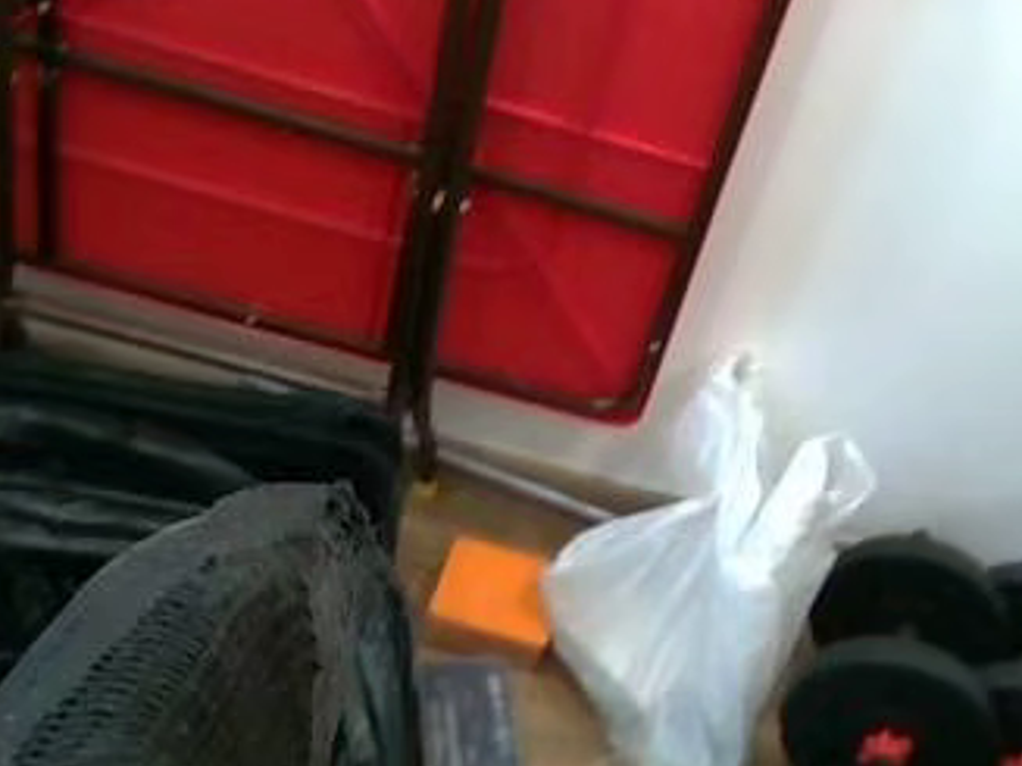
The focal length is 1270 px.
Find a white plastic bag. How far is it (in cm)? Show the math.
Pixel: (676, 604)
Endpoints: (608, 720), (832, 435)
Size in the image = √((832 - 608)² + (720 - 435)²) = 362 px
Real size ≈ 34.2 cm
Distance = focal length · real size / size in the image = 1270 · 34.2 / 362 = 120.0 cm
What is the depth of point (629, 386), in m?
1.27
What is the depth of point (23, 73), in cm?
109.3
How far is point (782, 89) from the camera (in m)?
1.16
